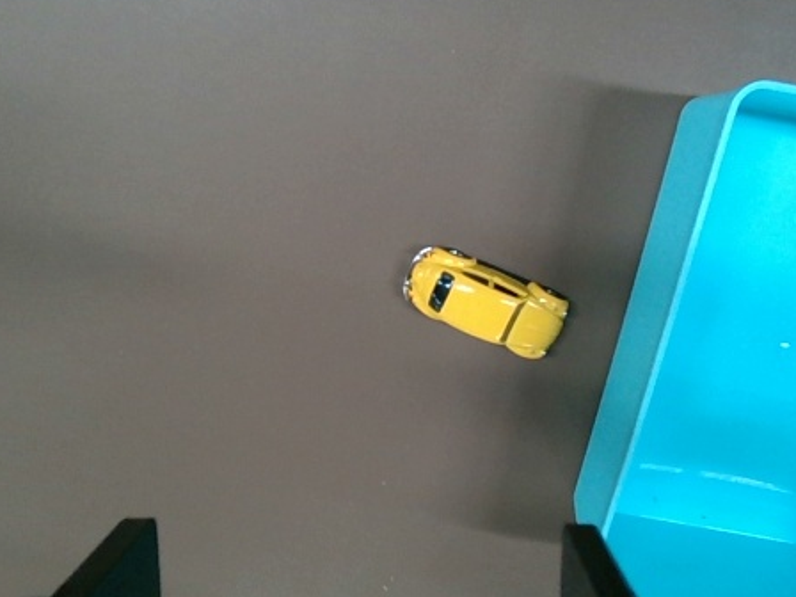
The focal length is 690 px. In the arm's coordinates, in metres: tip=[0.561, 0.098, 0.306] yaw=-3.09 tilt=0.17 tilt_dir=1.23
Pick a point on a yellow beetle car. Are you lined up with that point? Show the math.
Yellow beetle car: pixel (452, 286)
Where the gripper would land: (419, 253)
Error right in the image ≈ 0.022 m
Error up in the image ≈ -0.017 m
Image right, in the arm's axes = (cos(yaw), sin(yaw)) = (cos(-3.09), sin(-3.09)) = (-0.999, -0.052)
Image up, in the arm's axes = (-sin(yaw), cos(yaw)) = (0.052, -0.999)
Move = error right × image right + error up × image up = 0.022 × (-0.999, -0.052) + (-0.017) × (0.052, -0.999) = (-0.023, 0.016) m
Goal = tip + move = (0.561, 0.098) + (-0.023, 0.016) = (0.538, 0.114) m
Length of the move = √((-0.023)² + 0.016²) = 0.028 m
Lined up (within 0.02 m)? 0.028 ≥ 0.02, so no
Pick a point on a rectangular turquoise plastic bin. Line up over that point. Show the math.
Rectangular turquoise plastic bin: pixel (775, 485)
Where the gripper would land: (419, 253)
Error right in the image ≈ 0.256 m
Error up in the image ≈ -0.172 m
Image right, in the arm's axes = (cos(yaw), sin(yaw)) = (cos(-3.09), sin(-3.09)) = (-0.999, -0.052)
Image up, in the arm's axes = (-sin(yaw), cos(yaw)) = (0.052, -0.999)
Move = error right × image right + error up × image up = 0.256 × (-0.999, -0.052) + (-0.172) × (0.052, -0.999) = (-0.265, 0.159) m
Goal = tip + move = (0.561, 0.098) + (-0.265, 0.159) = (0.296, 0.257) m
Length of the move = √((-0.265)² + 0.159²) = 0.309 m
Already lined up (within 0.02 m)? 0.309 ≥ 0.02, so no
